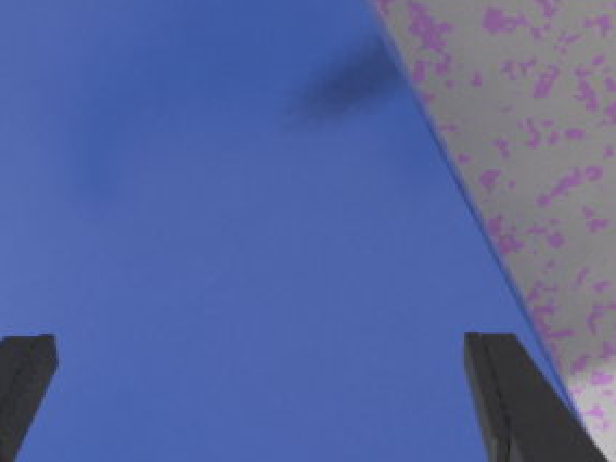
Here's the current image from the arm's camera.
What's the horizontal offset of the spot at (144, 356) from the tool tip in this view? 0.026 metres to the left
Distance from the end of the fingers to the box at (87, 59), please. approximately 0.057 metres
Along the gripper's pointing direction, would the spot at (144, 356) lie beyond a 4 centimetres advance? nope
